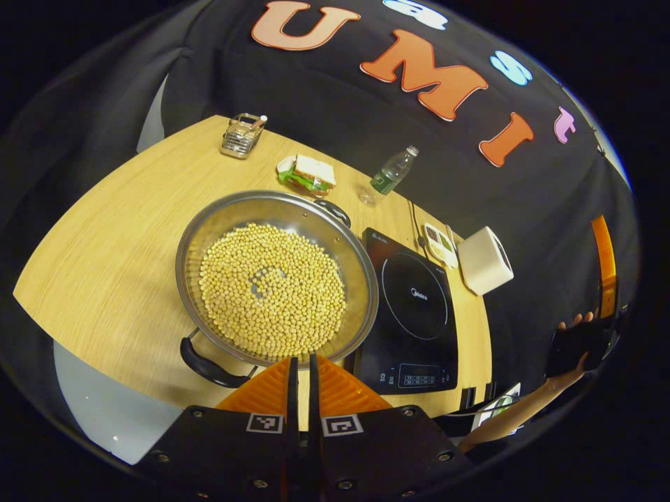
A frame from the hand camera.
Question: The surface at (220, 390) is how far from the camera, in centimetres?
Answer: Maybe 17.6 centimetres.

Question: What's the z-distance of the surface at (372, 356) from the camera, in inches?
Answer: It's roughly 10.1 inches from the lens.

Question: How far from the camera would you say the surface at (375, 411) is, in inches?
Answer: 2.6 inches, roughly.

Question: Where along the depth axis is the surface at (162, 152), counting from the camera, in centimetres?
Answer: It's about 33.4 centimetres away.

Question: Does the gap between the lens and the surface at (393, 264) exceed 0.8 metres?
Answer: no

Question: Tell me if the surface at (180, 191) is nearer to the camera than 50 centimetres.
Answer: yes

